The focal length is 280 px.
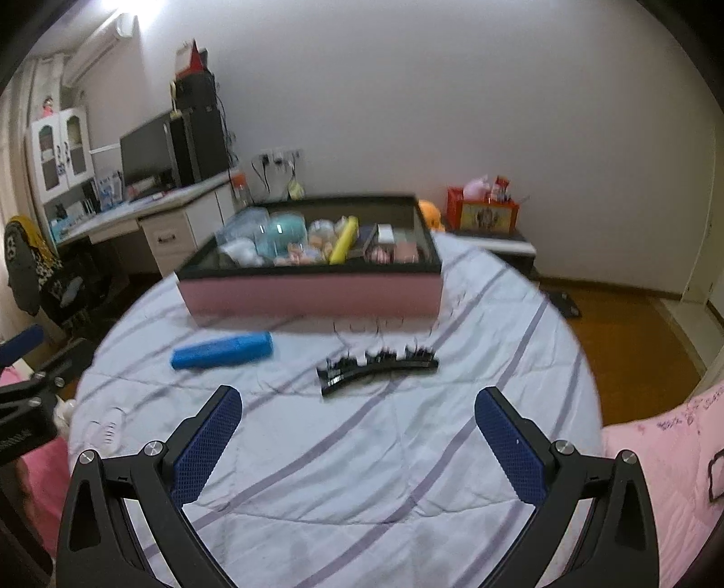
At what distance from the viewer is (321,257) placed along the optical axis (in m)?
0.292

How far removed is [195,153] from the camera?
95.8 cm

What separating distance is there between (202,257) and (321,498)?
0.295 m

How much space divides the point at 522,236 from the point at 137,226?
1.818 m

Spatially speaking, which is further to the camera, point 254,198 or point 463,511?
point 254,198

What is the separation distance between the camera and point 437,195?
1.299 metres

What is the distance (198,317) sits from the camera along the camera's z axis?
281 millimetres

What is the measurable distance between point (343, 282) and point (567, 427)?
0.224 meters

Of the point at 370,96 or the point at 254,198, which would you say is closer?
the point at 370,96

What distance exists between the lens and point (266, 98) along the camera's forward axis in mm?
1045

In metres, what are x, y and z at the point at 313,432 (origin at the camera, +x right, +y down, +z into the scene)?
(-0.029, 0.082, 0.174)

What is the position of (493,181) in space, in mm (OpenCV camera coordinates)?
(706, -664, 1202)

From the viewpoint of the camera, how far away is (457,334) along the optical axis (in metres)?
0.238

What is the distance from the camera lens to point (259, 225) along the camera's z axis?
1.192ft

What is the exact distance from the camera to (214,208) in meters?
1.112

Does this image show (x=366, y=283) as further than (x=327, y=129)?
No

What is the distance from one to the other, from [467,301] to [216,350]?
24.8cm
